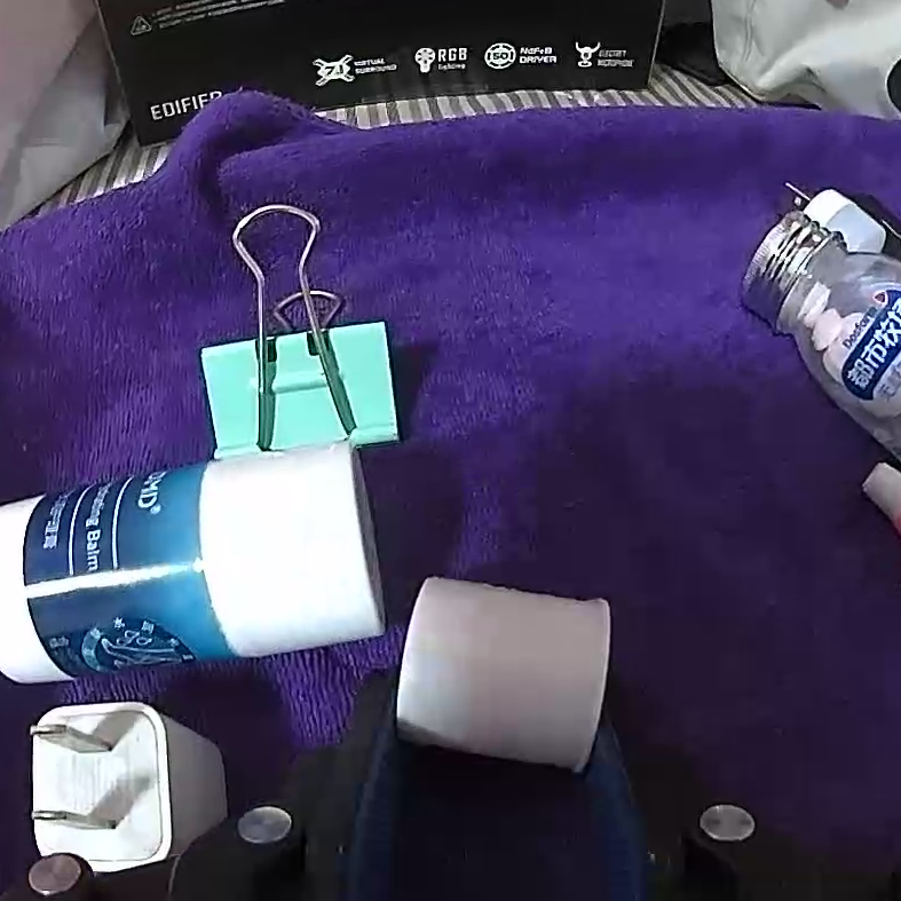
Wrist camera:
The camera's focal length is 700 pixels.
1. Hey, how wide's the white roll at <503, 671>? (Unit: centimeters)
3.1 cm
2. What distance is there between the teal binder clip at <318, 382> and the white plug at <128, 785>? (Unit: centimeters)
9.0 cm
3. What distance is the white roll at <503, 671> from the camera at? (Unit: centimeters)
10.5 cm
